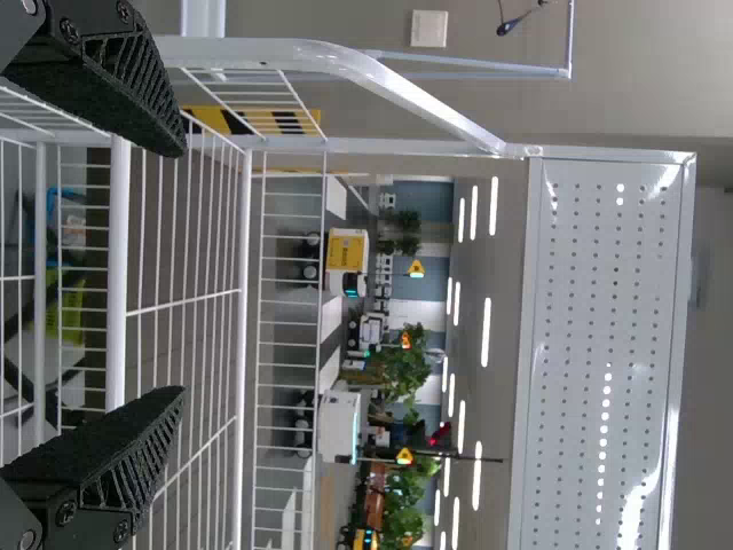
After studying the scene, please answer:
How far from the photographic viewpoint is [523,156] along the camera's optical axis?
540 mm

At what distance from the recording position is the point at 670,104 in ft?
4.72

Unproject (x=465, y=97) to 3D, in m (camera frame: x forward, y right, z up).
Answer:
(1.509, 0.336, 0.581)

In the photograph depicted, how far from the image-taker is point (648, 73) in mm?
1443

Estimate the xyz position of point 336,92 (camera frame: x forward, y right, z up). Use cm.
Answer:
(155.7, -10.2, 61.9)

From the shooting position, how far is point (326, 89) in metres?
1.56

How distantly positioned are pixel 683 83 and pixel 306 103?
4.055 feet

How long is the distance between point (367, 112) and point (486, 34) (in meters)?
0.47

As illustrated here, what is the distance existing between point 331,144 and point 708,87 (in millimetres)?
1500

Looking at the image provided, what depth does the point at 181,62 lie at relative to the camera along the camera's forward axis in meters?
0.30

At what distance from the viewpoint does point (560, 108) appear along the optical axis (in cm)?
147.7

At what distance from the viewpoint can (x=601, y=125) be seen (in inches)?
57.65

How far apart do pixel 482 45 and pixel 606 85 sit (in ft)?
1.39

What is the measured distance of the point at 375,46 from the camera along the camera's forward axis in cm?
153.9

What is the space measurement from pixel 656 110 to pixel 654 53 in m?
0.18

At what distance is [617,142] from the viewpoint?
5.028 ft

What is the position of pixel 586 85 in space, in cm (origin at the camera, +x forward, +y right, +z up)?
(146.5, 72.7, 60.9)
